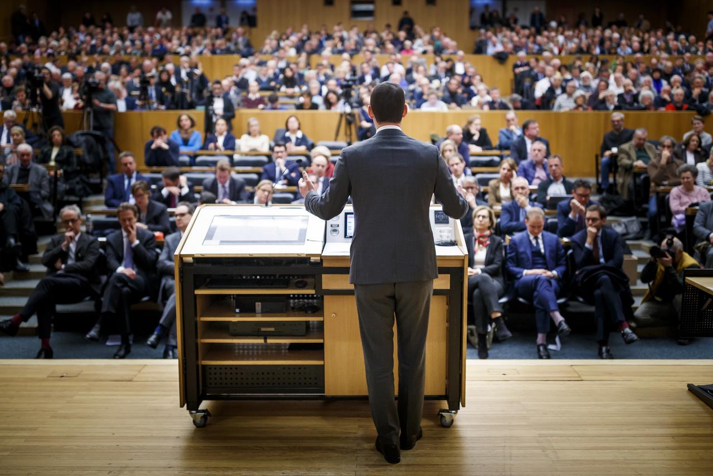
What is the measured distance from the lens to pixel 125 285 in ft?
15.3

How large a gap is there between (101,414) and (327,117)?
237 inches

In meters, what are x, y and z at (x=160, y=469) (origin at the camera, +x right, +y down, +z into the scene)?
(-0.73, 0.86, 2.48)

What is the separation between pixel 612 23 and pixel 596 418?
15183 millimetres

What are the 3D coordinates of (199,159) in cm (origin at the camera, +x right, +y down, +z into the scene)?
(-172, -86, 734)

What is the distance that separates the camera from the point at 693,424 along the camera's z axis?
9.27 feet

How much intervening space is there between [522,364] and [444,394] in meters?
0.82

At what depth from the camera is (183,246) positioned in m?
2.83

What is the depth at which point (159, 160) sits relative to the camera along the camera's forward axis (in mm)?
7199

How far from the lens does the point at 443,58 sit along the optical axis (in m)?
12.2

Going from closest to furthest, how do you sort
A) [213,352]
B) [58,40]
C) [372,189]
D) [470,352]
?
[372,189]
[213,352]
[470,352]
[58,40]

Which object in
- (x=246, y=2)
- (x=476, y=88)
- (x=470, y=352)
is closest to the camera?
(x=470, y=352)

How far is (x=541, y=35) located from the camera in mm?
14680

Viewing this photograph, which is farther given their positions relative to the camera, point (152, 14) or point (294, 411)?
point (152, 14)

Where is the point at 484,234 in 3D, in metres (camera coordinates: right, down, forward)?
(0.94, -0.03, 4.90)

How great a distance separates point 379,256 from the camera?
2.37m

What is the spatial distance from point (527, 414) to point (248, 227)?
4.84ft

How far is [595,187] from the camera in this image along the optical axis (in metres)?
7.89

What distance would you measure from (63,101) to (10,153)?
371cm

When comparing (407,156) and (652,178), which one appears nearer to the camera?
(407,156)

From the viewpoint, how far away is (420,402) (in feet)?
8.34

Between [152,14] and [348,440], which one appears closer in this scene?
[348,440]

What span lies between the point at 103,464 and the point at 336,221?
4.40 feet
